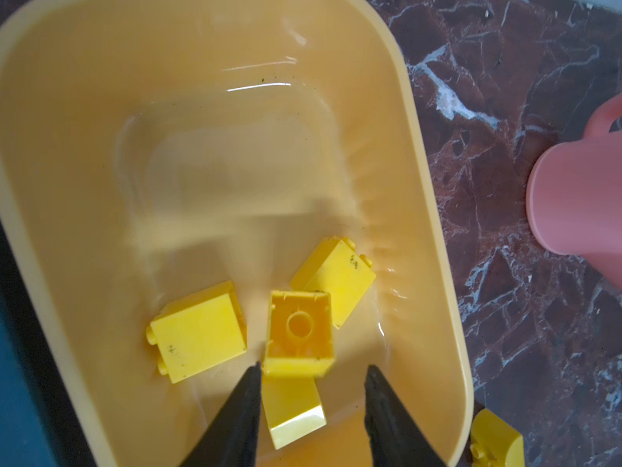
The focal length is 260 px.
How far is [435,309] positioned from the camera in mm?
143

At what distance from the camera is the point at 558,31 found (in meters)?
0.23

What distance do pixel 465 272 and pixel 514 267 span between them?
0.05 meters

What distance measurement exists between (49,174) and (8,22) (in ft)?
0.15

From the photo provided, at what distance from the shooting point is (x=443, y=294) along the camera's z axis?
0.13 metres

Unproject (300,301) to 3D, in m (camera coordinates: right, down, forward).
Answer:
(-0.006, 0.033, 0.138)

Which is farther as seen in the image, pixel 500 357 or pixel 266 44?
pixel 500 357

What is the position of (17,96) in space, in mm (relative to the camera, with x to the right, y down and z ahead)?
(-100, -44, 89)

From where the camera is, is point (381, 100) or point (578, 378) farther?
point (578, 378)

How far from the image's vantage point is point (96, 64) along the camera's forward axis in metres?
0.11

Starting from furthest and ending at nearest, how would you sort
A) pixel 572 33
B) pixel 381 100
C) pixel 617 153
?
pixel 572 33, pixel 617 153, pixel 381 100

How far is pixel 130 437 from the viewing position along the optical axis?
10.5 cm

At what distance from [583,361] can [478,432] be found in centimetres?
14.4

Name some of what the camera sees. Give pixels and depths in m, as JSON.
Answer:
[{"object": "yellow tub", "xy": [62, 162], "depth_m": 0.108}, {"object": "upturned yellow brick", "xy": [299, 335], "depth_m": 0.136}]

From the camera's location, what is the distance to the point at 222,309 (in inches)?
5.23

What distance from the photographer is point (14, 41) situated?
85mm

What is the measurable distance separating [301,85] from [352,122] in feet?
0.13

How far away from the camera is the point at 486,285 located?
224mm
